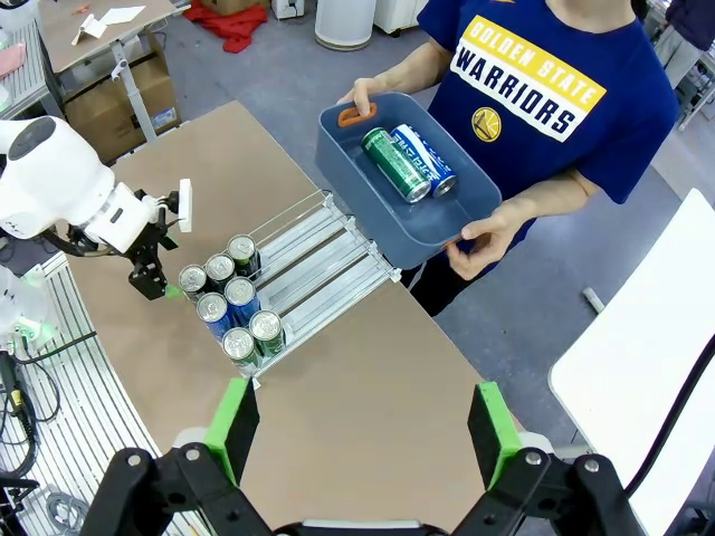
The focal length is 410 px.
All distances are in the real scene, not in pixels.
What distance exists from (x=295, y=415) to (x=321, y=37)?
2.669 meters

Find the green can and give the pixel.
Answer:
(393, 164)

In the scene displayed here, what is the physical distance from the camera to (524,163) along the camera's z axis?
67.1 cm

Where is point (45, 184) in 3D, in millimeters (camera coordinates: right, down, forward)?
(-333, -105, 356)

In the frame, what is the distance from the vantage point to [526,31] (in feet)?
1.729

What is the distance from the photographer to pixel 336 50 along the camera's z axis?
8.318 ft

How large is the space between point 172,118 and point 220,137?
57.44 inches

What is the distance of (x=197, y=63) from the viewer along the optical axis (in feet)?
8.493

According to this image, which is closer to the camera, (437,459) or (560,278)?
(437,459)

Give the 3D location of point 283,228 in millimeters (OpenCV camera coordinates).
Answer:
(-140, -114, 898)

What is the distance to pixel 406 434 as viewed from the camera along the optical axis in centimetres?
70.4

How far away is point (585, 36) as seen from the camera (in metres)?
0.461

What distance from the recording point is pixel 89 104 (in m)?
1.882

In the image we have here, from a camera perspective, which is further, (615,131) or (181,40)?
(181,40)

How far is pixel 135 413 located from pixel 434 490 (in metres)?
0.633

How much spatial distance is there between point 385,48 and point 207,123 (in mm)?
2032

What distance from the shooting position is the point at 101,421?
76.5 cm

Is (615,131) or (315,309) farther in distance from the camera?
(315,309)
